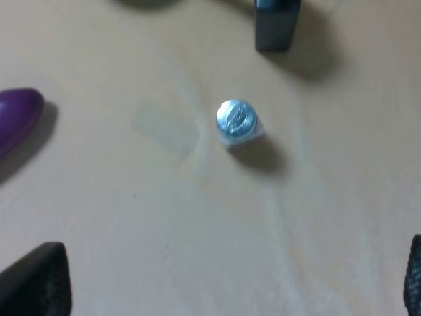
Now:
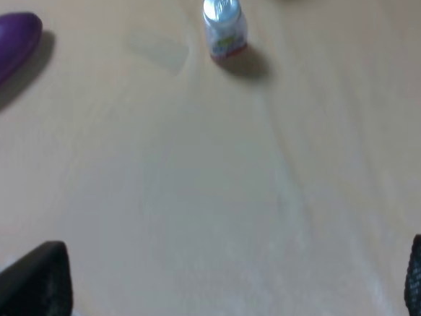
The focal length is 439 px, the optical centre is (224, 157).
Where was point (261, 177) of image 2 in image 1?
[265, 279]
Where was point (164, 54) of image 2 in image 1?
[172, 136]
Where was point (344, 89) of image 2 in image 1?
[362, 191]
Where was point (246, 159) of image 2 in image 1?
[251, 258]
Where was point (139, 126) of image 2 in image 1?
[141, 212]
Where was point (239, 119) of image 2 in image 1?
[247, 214]
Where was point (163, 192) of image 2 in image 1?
[162, 286]
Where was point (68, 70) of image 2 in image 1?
[71, 146]
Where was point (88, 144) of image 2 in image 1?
[87, 227]
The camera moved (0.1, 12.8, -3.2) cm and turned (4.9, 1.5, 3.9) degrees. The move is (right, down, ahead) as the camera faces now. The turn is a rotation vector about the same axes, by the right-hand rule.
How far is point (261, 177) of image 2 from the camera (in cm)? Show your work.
In image 1: (265, 279)
Lens distortion: small
Corrected for the turn = (265, 279) rotated by (-4.9, -1.5, -3.9) degrees = (264, 317)
Parallax in y = 317 - 177 = 140 px
Pixels from centre = 317 - 157 = 160 px
Depth = (focal length · move down - pixels from centre · move ahead) / parallax = (439 · 12.8 - 160 · (-3.2)) / 140 = (5619.2 - (-512)) / 140 = 6131.2 / 140 = 43.8 cm
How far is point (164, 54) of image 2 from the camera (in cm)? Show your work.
In image 1: (172, 136)
Lens distortion: small
Corrected for the turn = (172, 136) rotated by (-4.9, -1.5, -3.9) degrees = (160, 178)
Parallax in y = 178 - 54 = 124 px
Pixels from centre = 178 - 157 = 21 px
Depth = (focal length · move down - pixels from centre · move ahead) / parallax = (439 · 12.8 - 21 · (-3.2)) / 124 = (5619.2 - (-67.2)) / 124 = 5686.4 / 124 = 45.9 cm
